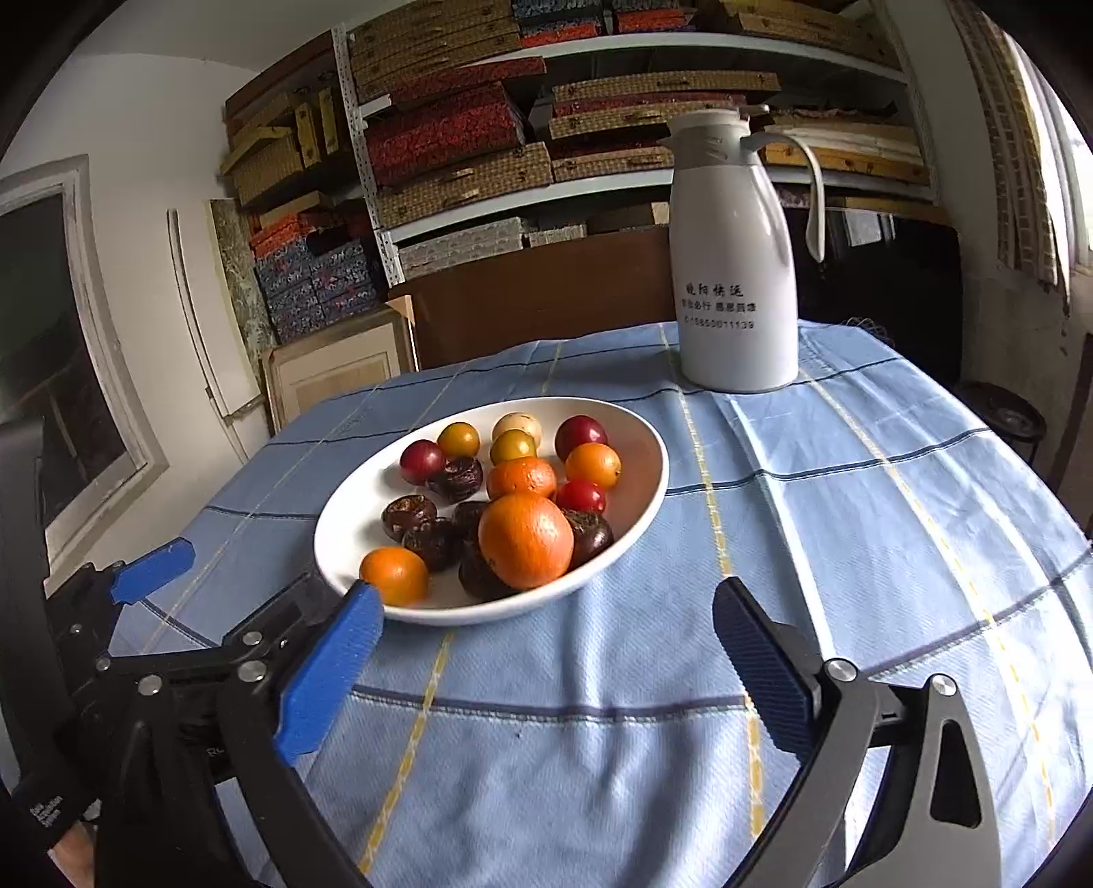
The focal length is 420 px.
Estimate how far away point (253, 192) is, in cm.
101.9
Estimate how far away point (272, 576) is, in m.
0.294
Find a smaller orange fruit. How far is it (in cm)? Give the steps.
Location: (598, 464)
Opposite edges: (568, 457), (621, 471)
Span in the image = √((621 − 568)² + (471 − 457)²) = 55 px
Actual span ≈ 3.6 cm
Distance from the camera = focal length × actual span / span in the image = 420 × 3.6 / 55 = 27.5 cm
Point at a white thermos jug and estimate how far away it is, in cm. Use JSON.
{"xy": [734, 282], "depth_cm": 34.4}
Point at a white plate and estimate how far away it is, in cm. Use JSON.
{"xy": [347, 531], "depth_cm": 28.9}
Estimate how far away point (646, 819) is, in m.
0.117
